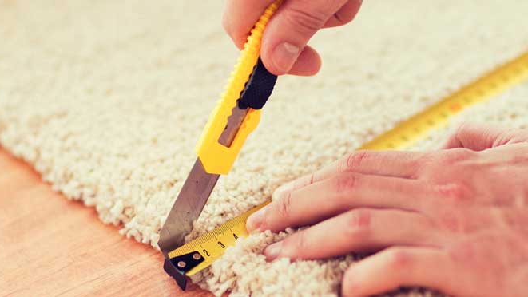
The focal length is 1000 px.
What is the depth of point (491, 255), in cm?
45.6
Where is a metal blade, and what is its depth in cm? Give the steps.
Position in the image: (195, 192)
Opposite edges: (163, 252), (240, 108)
Apparent size = √((240 − 163)² + (252 − 108)²) = 163 px
Actual size ≈ 8.5 cm
Distance = focal length × actual size / apparent size = 1000 × 8.5 / 163 = 52.1 cm
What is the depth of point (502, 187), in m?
0.482
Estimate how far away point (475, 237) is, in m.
0.461
